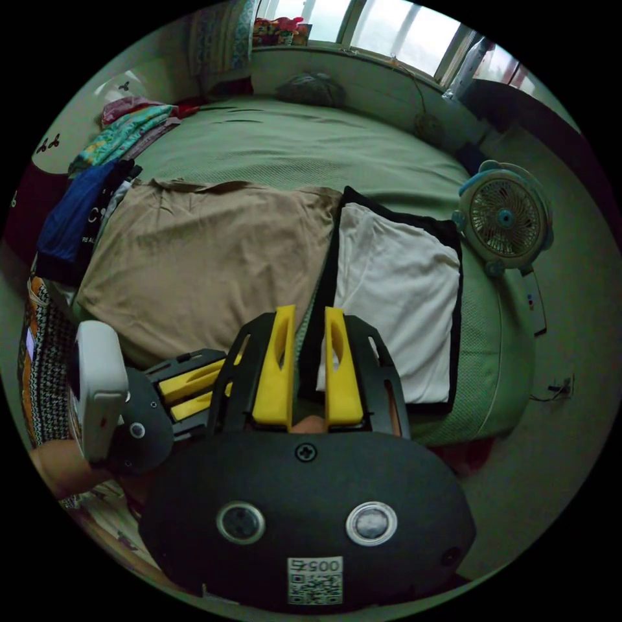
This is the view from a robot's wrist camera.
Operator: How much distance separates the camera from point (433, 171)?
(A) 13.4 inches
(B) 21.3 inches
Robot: B
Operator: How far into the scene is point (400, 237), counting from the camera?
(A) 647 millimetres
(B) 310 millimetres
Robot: B
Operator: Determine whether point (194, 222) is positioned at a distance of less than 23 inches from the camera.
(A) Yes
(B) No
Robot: A
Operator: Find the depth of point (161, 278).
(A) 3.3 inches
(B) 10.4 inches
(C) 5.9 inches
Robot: B
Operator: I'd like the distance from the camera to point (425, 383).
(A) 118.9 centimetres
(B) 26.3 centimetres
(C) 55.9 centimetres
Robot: B
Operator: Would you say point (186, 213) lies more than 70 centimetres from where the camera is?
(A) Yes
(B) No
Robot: B
